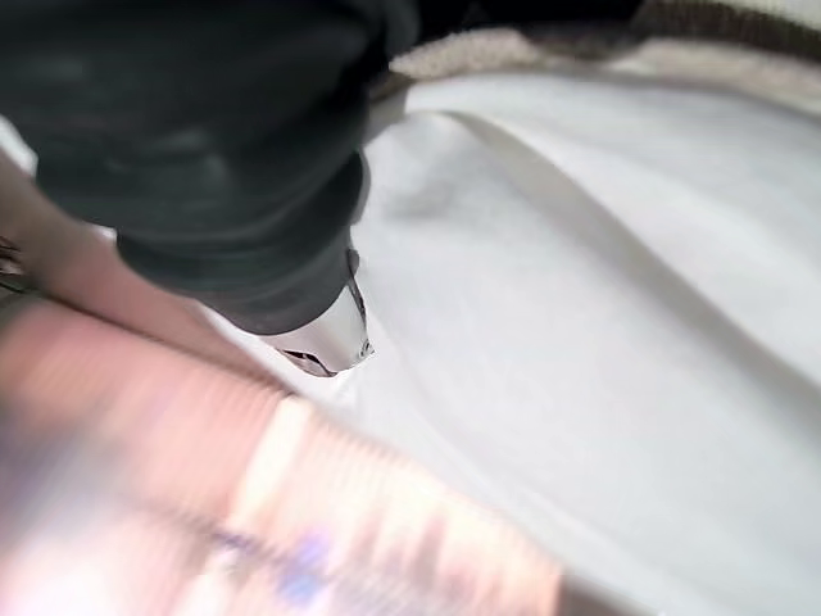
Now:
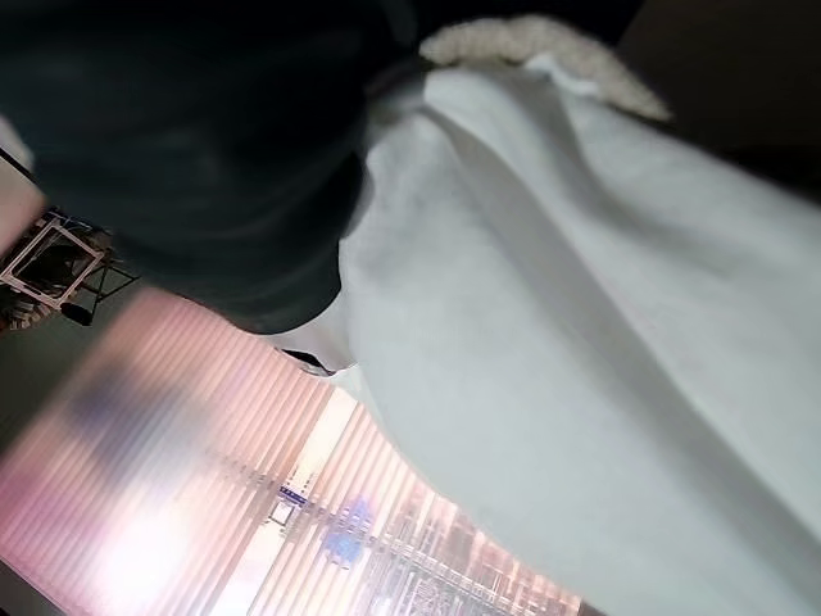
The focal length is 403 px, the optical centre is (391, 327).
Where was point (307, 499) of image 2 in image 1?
[247, 542]
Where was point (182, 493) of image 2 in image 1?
[90, 550]
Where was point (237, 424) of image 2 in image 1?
[157, 460]
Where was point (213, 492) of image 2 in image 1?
[129, 543]
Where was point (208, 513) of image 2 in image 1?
[125, 571]
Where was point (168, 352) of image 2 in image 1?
[63, 379]
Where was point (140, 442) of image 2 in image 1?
[31, 492]
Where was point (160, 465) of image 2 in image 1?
[60, 518]
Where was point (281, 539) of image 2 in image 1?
[217, 590]
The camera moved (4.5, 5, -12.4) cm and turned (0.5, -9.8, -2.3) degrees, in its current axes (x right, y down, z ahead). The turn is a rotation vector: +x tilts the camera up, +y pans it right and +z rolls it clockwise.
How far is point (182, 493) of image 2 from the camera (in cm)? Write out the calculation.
In image 1: (90, 550)
Lens distortion: small
With the camera's turn undone = (90, 550) rotated by (-0.5, 9.8, 2.3) degrees = (177, 522)
Shift in y = 522 - 493 = 29 px
Pixels from centre = 522 - 327 = 195 px
Depth = (focal length · move down - pixels from centre · move ahead) / shift = (403 · 5 - 195 · (-12.4)) / 29 = (2015 - (-2418)) / 29 = 4433 / 29 = 152.9 cm
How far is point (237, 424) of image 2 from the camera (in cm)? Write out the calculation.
In image 1: (157, 460)
Lens distortion: small
With the camera's turn undone = (157, 460) rotated by (-0.5, 9.8, 2.3) degrees = (236, 446)
Shift in y = 446 - 424 = 22 px
Pixels from centre = 446 - 327 = 119 px
Depth = (focal length · move down - pixels from centre · move ahead) / shift = (403 · 5 - 119 · (-12.4)) / 22 = (2015 - (-1475.6)) / 22 = 3490.6 / 22 = 158.7 cm
